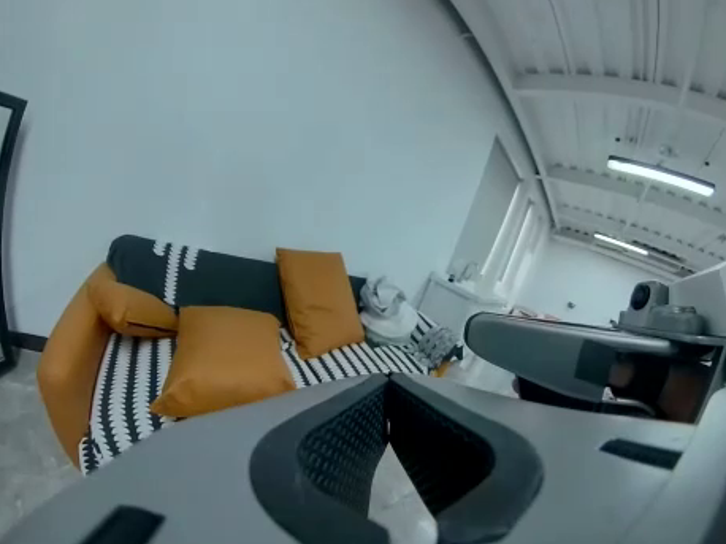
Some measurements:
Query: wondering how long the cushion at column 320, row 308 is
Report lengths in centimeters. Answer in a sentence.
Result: A ruler laid along the cushion at column 320, row 308 would read about 48.8 centimeters.
